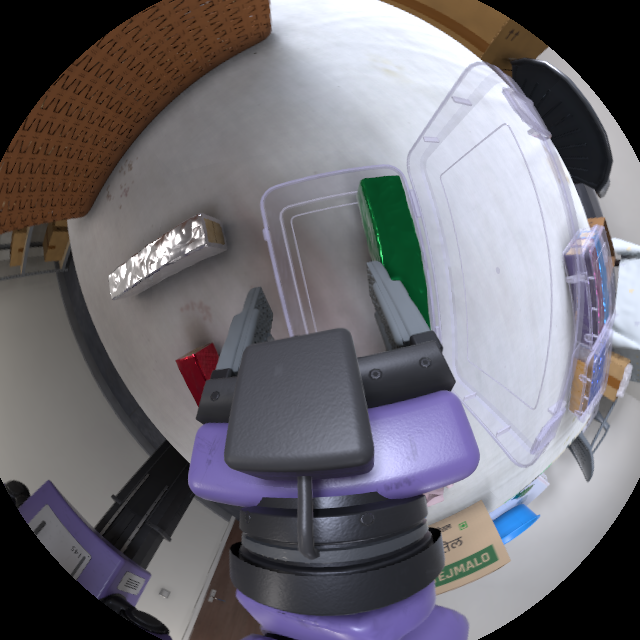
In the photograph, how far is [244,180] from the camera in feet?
0.548

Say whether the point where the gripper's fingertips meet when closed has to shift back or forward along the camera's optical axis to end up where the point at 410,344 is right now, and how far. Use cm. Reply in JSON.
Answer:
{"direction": "back", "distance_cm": 7.0}

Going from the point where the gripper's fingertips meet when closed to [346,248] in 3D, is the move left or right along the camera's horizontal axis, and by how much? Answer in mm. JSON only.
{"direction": "right", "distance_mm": 25}

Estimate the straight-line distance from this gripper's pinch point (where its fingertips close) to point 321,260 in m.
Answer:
0.037

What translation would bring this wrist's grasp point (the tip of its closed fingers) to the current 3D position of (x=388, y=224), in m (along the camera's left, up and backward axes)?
(-0.049, 0.043, 0.025)

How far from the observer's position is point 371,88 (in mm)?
132

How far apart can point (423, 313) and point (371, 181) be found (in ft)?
0.332

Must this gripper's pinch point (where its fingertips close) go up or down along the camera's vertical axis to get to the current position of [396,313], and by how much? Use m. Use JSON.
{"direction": "down", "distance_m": 0.019}

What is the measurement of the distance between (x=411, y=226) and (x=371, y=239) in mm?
32

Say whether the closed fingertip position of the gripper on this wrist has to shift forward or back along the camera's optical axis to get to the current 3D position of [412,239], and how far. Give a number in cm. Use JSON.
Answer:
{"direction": "back", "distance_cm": 2.4}

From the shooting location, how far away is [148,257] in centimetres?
14.9

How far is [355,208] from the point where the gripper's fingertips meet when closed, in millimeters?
82

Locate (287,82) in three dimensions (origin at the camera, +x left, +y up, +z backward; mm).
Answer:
(37, 272, -135)

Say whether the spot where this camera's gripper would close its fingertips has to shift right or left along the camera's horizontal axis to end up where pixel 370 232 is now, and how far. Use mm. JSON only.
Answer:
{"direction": "right", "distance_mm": 40}

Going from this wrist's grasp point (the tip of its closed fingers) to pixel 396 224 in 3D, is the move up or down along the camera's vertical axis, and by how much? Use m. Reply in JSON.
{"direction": "up", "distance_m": 0.043}

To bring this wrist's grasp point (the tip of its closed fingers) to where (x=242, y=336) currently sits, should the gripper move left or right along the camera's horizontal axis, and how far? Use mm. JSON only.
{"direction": "left", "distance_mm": 40}

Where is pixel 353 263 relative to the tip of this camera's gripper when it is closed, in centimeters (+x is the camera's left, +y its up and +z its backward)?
(-3.1, 2.6, -2.2)

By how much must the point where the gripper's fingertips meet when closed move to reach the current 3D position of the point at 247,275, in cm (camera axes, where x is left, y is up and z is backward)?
(6.4, 1.8, -3.0)

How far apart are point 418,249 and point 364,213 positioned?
0.161ft

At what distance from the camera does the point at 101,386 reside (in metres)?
1.148
